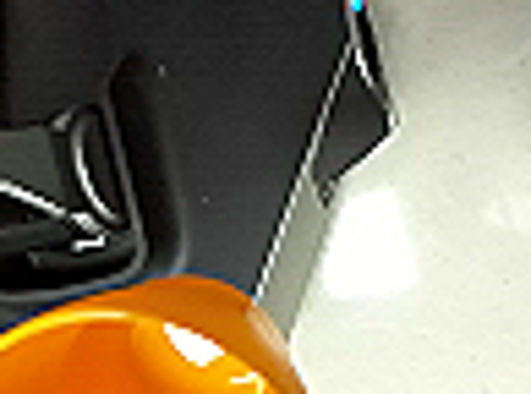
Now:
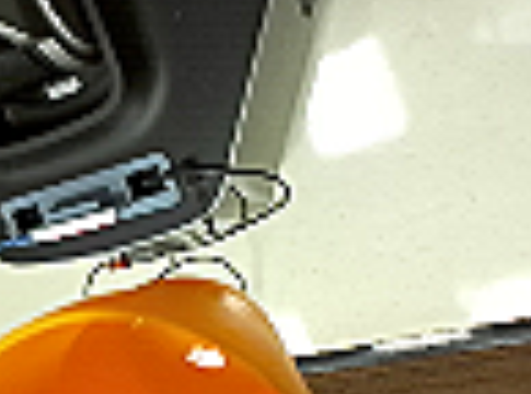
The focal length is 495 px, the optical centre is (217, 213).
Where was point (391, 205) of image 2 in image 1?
[400, 385]
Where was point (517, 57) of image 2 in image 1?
[527, 256]
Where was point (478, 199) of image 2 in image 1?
[491, 392]
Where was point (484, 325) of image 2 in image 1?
out of view
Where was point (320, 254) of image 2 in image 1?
out of view
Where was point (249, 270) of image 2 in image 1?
out of view
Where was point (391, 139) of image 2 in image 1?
[402, 318]
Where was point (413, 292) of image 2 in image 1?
out of view
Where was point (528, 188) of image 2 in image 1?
out of view
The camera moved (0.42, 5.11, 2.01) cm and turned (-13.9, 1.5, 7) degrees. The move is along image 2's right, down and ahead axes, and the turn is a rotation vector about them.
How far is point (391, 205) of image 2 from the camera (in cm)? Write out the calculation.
Match in image 1: (400, 385)
Lens distortion: small
Corrected for the turn = (400, 385) rotated by (13.9, -1.5, -7) degrees = (389, 237)
Parallax in y = 237 − 205 = 32 px
Pixels from centre = 237 − 213 = 24 px
Depth = (focal length × move down − pixels from centre × move ahead) ÷ parallax = (495 × 5.11 − 24 × 2.01) ÷ 32 = (2529.45 − 48.24) ÷ 32 = 2481.21 ÷ 32 = 77.5 cm
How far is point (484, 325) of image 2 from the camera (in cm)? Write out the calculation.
Match in image 1: out of view, so can't triangulate
Depth ≈ 80.4 cm
